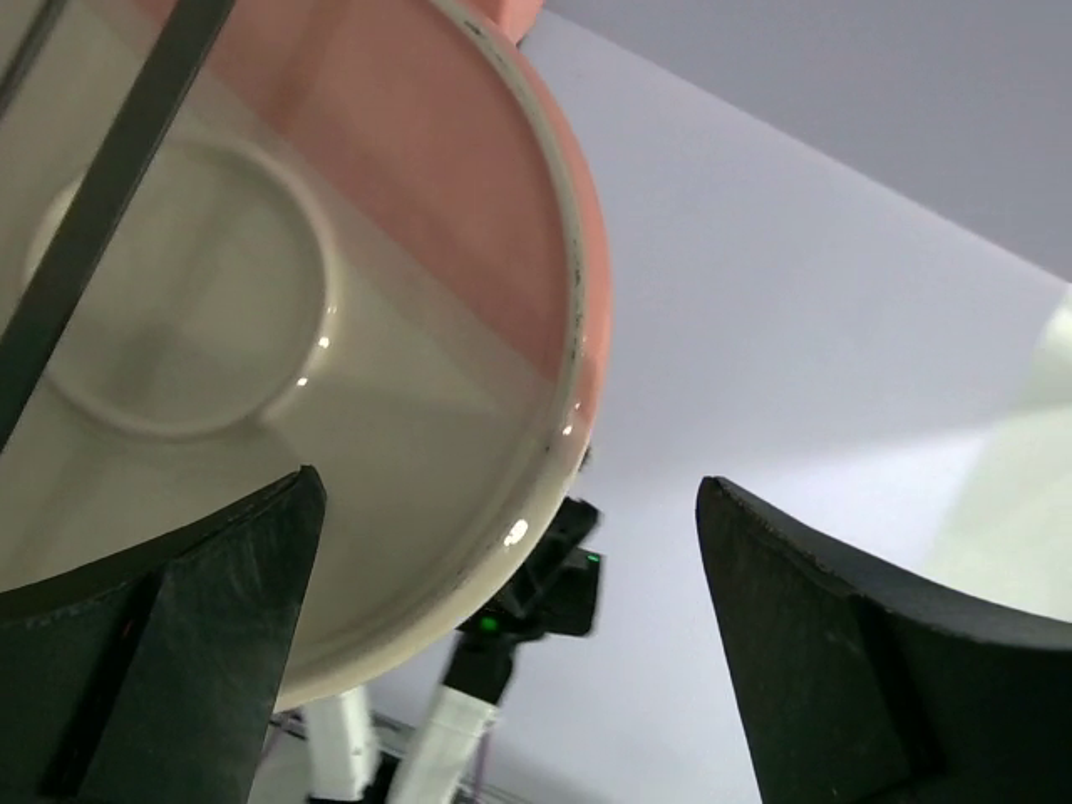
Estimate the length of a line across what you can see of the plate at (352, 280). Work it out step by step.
Actual size ≈ 11.2 cm
Edge pixels: (116, 237), (574, 471)
Size in pixels = √((574 − 116)² + (471 − 237)²) = 514 px
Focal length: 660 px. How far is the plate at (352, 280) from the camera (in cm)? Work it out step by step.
Distance = focal length × actual size / size in pixels = 660 × 11.2 / 514 = 14.4 cm
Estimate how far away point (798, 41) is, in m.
0.743
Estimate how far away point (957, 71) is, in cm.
67.6
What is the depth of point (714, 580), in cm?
13.4
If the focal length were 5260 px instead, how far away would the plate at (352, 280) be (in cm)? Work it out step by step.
Distance = focal length × actual size / size in pixels = 5260 × 11.2 / 514 = 114.6 cm
